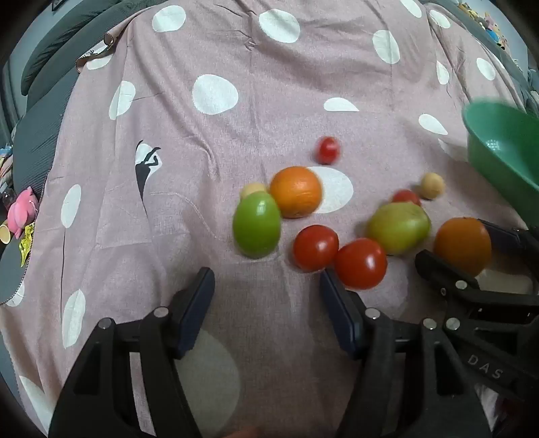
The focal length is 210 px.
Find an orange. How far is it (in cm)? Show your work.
Pixel: (294, 187)
Edges: (285, 168), (309, 214)
Apparent size = sqrt((309 - 285)^2 + (214 - 168)^2) = 52 px
Real size: about 3.8 cm
Depth = focal length * real size / apparent size = 210 * 3.8 / 52 = 15.3 cm
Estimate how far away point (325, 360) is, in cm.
8.2
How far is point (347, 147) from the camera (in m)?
0.227
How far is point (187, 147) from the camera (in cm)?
20.5
